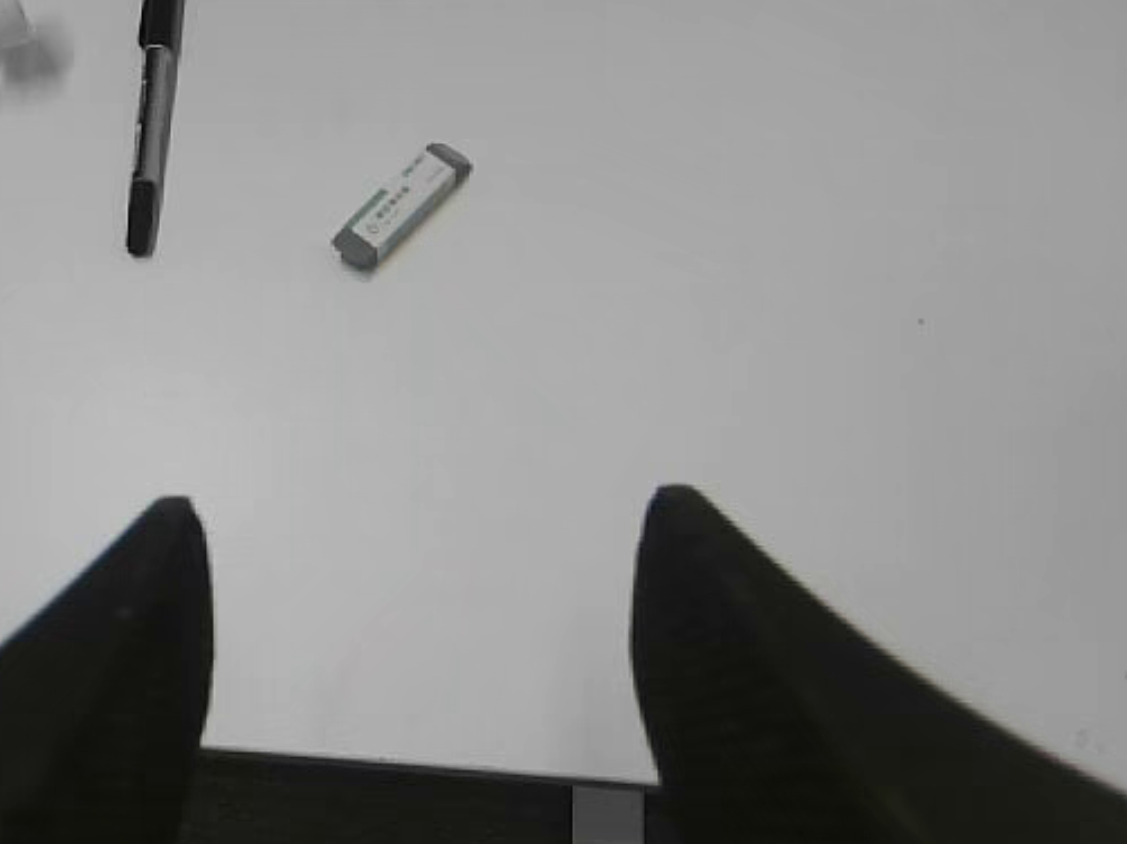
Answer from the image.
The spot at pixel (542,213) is 0.0 cm above the table.
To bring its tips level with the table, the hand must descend 21.0 cm.
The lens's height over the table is 32.9 cm.
